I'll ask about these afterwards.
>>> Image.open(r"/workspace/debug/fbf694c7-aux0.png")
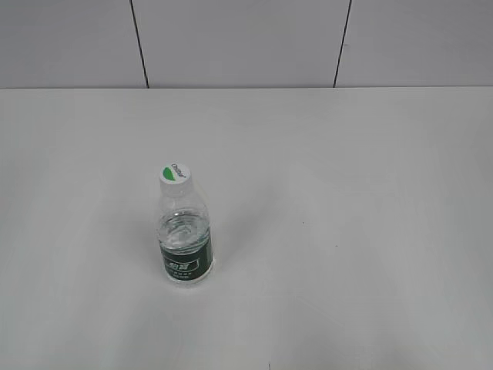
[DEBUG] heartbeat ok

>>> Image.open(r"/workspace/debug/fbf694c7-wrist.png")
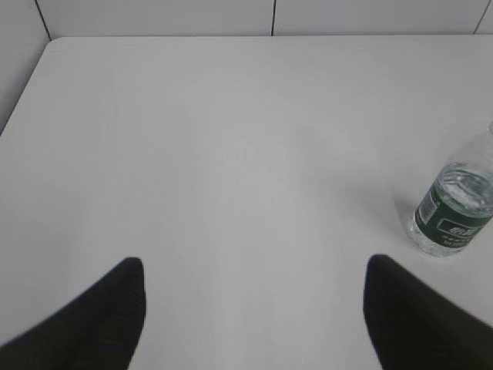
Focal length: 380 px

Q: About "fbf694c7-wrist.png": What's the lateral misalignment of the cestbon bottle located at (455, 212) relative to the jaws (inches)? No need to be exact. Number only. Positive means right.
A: 7
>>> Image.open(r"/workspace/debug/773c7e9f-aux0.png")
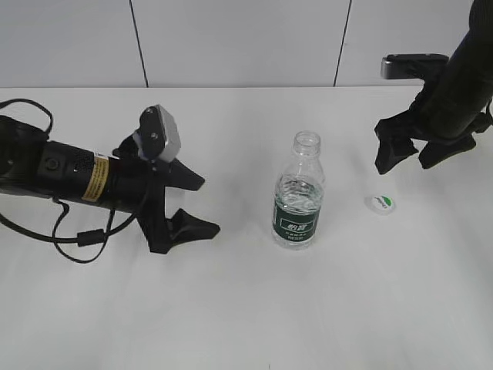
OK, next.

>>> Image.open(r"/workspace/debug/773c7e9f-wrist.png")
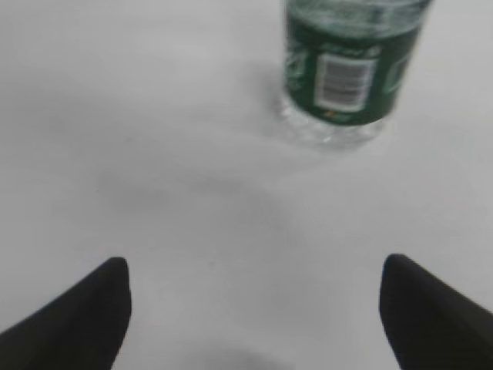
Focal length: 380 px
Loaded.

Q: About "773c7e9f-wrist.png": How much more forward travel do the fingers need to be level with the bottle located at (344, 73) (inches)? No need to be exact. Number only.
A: 4
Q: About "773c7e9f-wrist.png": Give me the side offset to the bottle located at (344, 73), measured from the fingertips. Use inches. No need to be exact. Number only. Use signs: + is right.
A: 2
